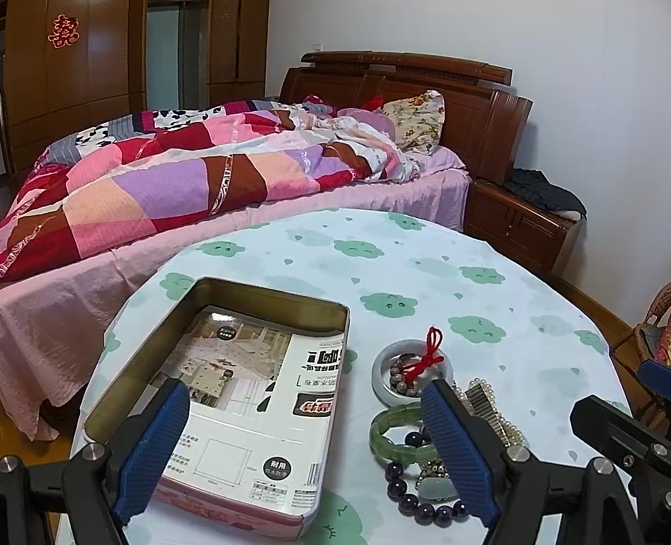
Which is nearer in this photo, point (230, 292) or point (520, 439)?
point (520, 439)

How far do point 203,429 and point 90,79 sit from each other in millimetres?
3241

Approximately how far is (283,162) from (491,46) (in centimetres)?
146.1

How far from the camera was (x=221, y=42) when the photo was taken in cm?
257.1

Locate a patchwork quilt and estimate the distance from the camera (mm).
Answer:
(192, 178), 827 mm

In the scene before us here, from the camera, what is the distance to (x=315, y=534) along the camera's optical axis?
0.163m

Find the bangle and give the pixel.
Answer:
[410, 369]

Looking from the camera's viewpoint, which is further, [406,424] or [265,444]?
[406,424]

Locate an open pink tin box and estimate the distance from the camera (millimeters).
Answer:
(241,391), 254 millimeters

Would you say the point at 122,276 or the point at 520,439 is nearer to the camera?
the point at 520,439

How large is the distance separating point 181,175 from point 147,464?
2.918 ft

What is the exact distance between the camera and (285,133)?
4.104ft

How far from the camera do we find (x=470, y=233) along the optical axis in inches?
61.91

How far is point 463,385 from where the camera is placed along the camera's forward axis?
11.43 inches

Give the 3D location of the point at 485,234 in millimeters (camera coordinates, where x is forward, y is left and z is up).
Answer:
(1505, -729, 188)

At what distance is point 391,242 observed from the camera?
502 millimetres

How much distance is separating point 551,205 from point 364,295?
1.349 metres

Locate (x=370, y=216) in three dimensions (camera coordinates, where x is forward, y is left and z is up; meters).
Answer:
(0.560, -0.059, 0.095)

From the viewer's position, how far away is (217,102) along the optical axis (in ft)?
9.462

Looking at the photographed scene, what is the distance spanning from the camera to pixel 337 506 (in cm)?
18.5
